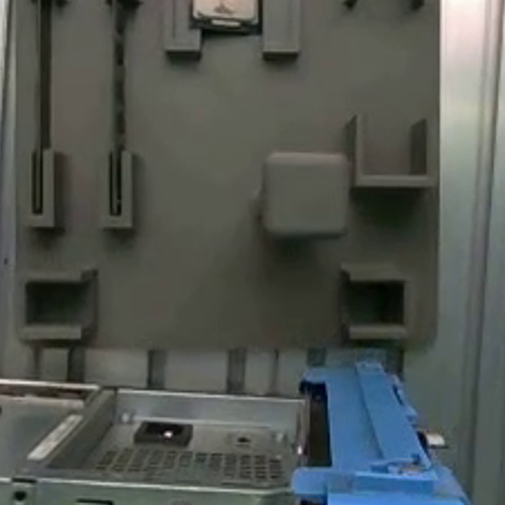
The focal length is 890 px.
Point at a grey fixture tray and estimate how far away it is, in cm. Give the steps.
Location: (230, 66)
Opposite edges: (16, 124), (438, 124)
Apparent size = 438 - 16 = 422 px
True size ~ 20.0 cm
Depth = focal length * true size / apparent size = 890 * 20.0 / 422 = 42.2 cm
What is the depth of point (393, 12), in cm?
43.7
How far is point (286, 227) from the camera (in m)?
0.299
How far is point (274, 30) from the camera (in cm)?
42.6
